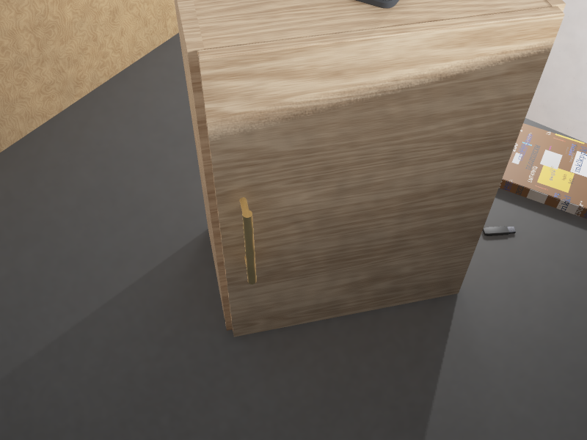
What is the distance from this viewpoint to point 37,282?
982 millimetres

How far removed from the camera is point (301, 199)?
72.2 centimetres

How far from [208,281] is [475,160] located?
0.459 metres

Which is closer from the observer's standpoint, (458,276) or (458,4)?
(458,4)

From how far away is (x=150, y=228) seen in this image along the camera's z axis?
1.055m

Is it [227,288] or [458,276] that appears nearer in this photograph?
[227,288]

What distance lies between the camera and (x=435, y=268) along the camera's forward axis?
35.46 inches

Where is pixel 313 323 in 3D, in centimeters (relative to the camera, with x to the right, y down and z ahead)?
(3.0, 15.6, 93.9)

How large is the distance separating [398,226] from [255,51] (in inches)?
13.27

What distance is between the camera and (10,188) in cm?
111.0

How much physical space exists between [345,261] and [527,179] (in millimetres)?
455

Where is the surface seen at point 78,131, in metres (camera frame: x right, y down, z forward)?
(-0.416, -0.171, 1.208)

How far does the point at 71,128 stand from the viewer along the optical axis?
1.214m

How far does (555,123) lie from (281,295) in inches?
40.33

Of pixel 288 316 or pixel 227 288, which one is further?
pixel 288 316

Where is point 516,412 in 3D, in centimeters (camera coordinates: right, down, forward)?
(30.3, 26.2, 85.2)

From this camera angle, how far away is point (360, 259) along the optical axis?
0.842m

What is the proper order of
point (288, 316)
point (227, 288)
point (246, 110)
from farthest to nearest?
point (288, 316)
point (227, 288)
point (246, 110)

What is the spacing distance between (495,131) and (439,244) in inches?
7.96

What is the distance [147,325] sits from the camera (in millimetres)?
934

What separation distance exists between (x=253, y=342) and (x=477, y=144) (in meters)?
0.428

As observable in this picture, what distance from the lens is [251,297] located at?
33.50 inches

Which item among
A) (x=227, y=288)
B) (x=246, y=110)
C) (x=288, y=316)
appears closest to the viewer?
(x=246, y=110)
